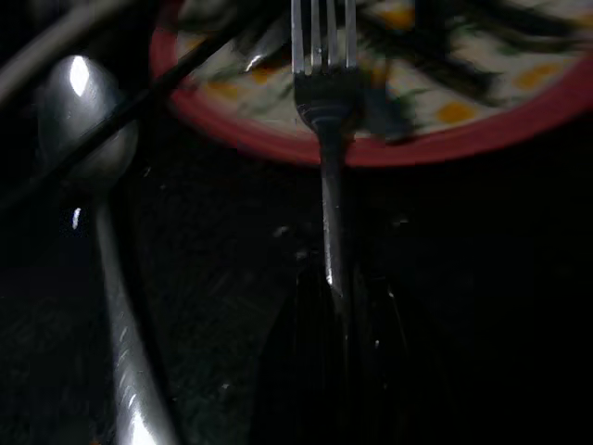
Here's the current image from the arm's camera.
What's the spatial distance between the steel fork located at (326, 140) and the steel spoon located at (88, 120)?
9.4 cm
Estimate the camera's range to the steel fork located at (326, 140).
12.7 cm
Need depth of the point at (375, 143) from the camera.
13.0 cm
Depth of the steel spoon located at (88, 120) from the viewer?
14.6 cm
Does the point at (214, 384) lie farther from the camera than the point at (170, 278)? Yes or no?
no
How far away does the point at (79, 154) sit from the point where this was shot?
14.2 cm
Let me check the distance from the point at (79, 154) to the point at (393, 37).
13.3 cm
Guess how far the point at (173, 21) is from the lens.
17.8 cm
